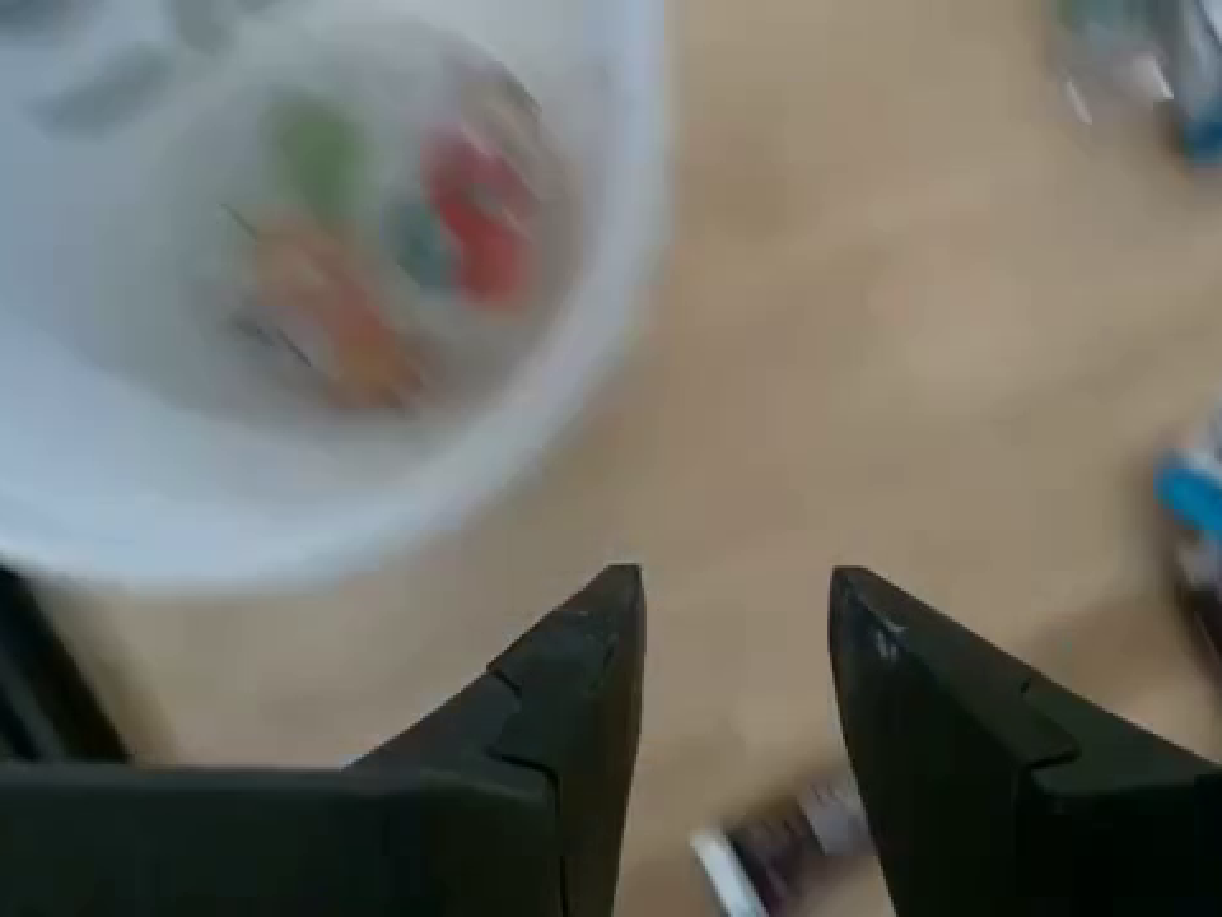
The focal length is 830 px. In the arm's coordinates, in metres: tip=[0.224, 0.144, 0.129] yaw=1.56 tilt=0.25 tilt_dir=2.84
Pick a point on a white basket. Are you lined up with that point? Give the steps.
White basket: at (72, 436)
Where the gripper would land: (670, 477)
Error right in the image: about -0.119 m
Error up in the image: about 0.021 m
Image right, in the arm's axes = (cos(yaw), sin(yaw)) = (cos(1.56), sin(1.56)) = (0.011, 1.000)
Image up, in the arm's axes = (-sin(yaw), cos(yaw)) = (-1.000, 0.011)
Move = error right * image right + error up * image up = -0.119 * (0.011, 1.000) + 0.021 * (-1.000, 0.011) = (-0.022, -0.119) m
Target = tip + move = (0.224, 0.144) + (-0.022, -0.119) = (0.202, 0.025) m
Length of the move = sqrt((-0.022)^2 + (-0.119)^2) = 0.121 m
Lined up (within 0.02 m)? 0.121 >= 0.02, so no
